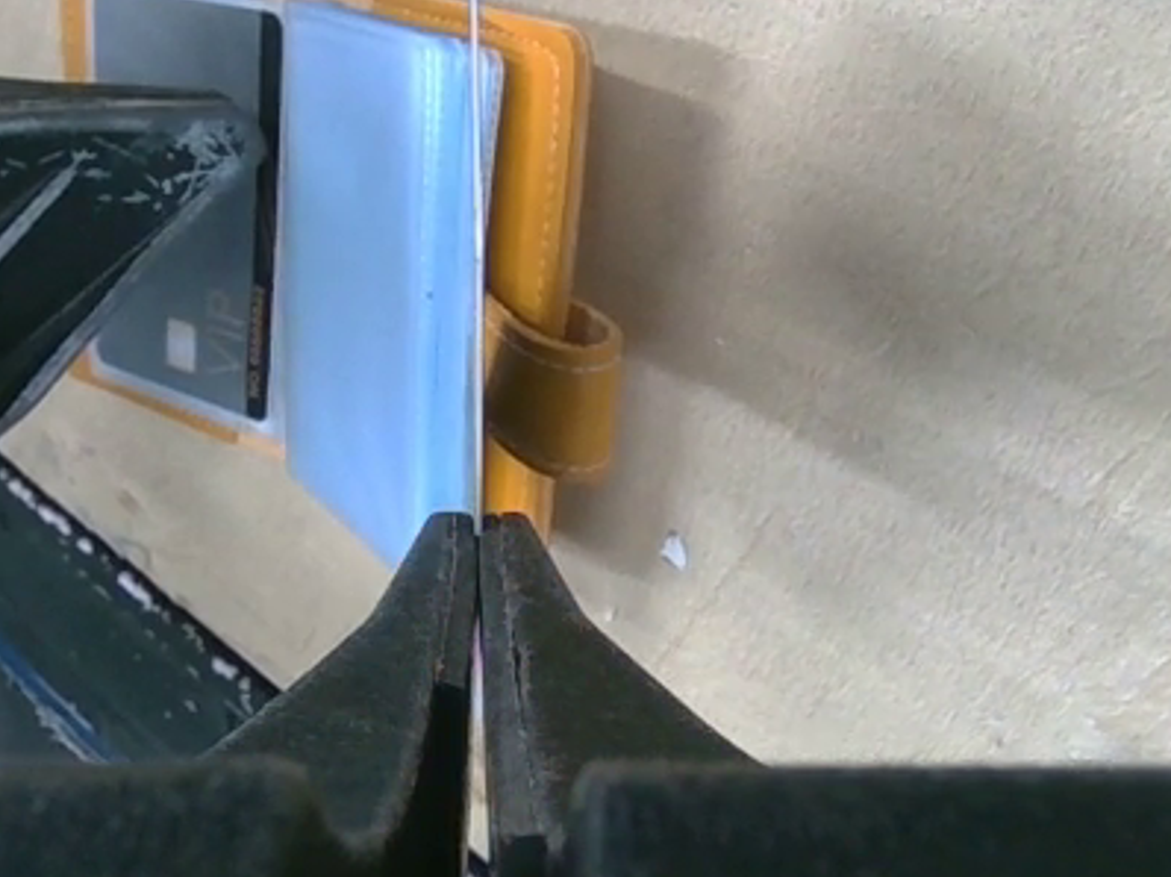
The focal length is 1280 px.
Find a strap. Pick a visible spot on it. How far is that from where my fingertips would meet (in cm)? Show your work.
Where the fingertips would meet: at (477, 538), depth: about 15.0 cm
Strap: at (548, 378), depth: about 19.6 cm
Ahead = object depth - fingertip depth = 19.6 - 15.0 = 4.6 cm
Right of the fingertips: about 1.0 cm
Down from the fingertips: about -2.0 cm
Distance = sqrt(ahead^2 + right^2 + down^2) = sqrt(4.6^2 + 1.0^2 + (-2.0)^2) = 5.1 cm
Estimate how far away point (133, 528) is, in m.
0.33
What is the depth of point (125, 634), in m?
0.35
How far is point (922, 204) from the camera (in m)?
0.18
